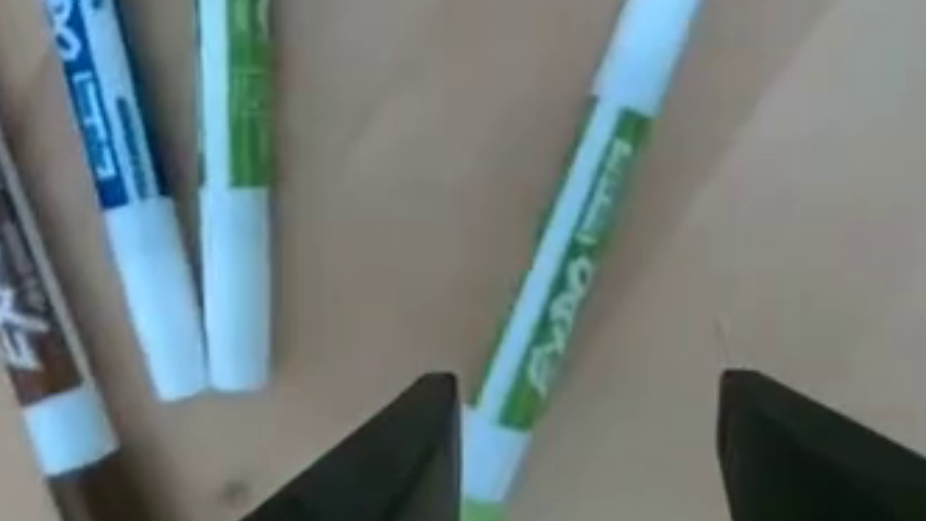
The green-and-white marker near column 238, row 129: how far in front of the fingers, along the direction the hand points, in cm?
2.6 cm

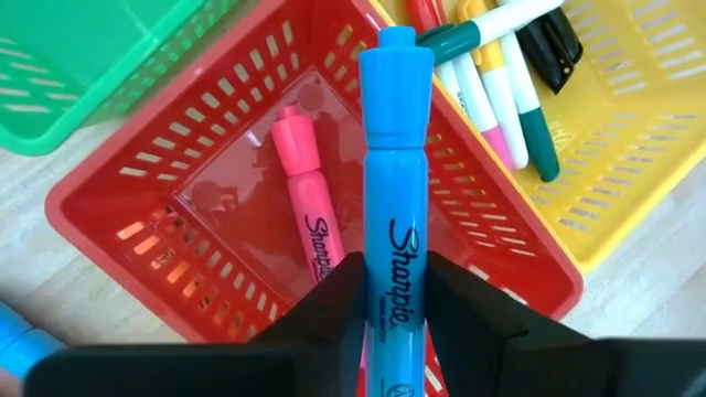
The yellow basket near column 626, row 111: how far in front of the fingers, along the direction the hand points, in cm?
9.9 cm

